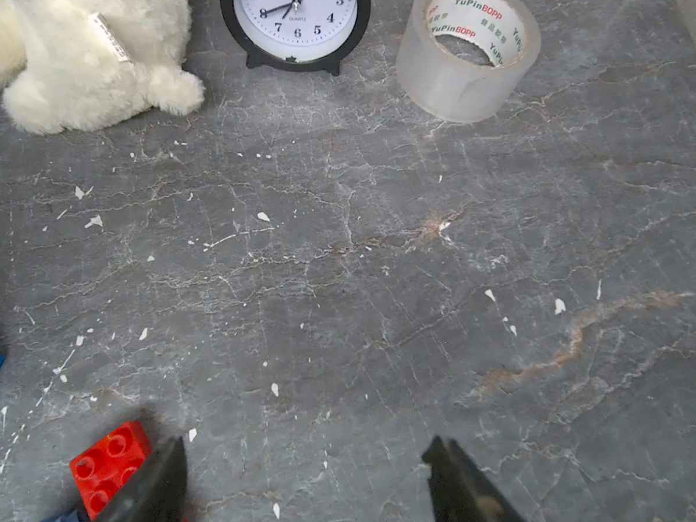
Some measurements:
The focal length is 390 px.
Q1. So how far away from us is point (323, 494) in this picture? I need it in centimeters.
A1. 22.3 centimetres

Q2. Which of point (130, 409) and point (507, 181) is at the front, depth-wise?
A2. point (130, 409)

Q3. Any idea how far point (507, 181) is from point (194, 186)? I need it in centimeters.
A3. 23.4 centimetres

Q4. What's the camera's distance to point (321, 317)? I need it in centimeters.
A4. 25.3 centimetres

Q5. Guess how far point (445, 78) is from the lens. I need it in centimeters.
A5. 28.6 centimetres

